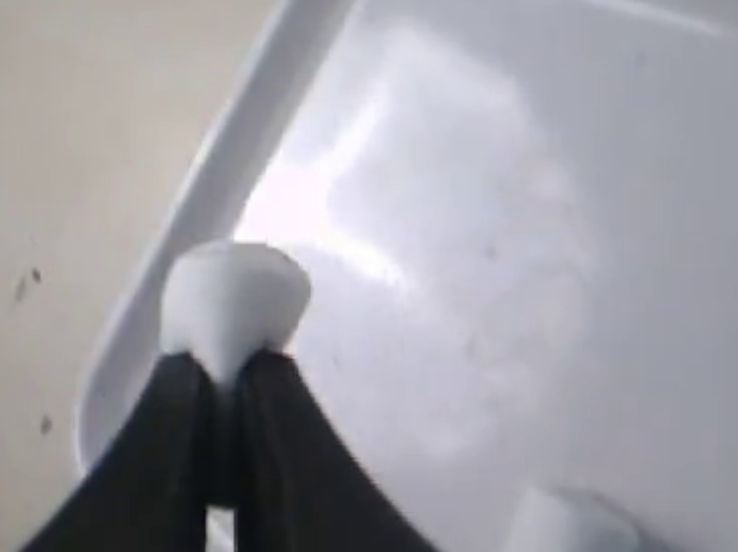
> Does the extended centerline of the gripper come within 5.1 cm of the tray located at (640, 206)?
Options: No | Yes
No
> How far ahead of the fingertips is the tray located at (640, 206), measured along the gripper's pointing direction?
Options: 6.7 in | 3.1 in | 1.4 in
3.1 in
